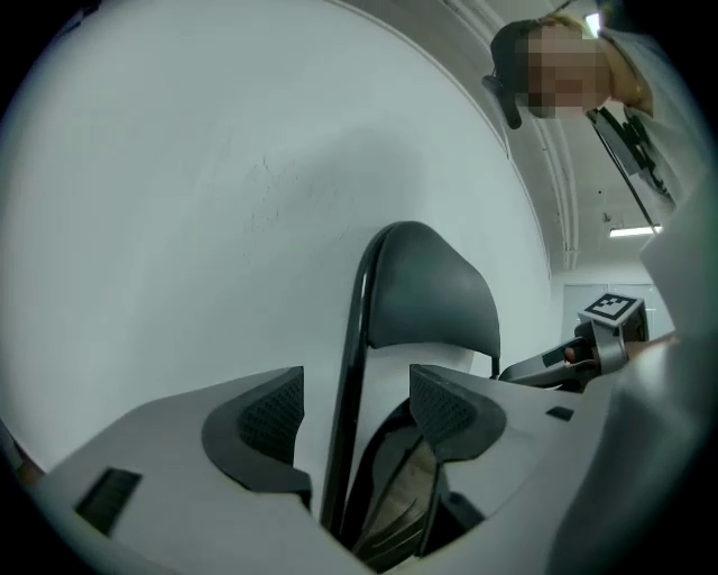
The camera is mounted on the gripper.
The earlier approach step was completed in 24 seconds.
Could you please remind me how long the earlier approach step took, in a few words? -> It took 24 seconds.
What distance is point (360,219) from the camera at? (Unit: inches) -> 8.8 in
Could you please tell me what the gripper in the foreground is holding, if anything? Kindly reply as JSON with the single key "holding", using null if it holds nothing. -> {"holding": null}
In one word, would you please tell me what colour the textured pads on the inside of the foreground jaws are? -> Black
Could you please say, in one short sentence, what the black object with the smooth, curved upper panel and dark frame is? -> It is a black chair.
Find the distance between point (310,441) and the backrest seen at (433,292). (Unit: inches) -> 10.0 in
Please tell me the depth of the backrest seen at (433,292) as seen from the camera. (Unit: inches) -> 7.1 in
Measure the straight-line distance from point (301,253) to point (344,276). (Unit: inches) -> 2.4 in
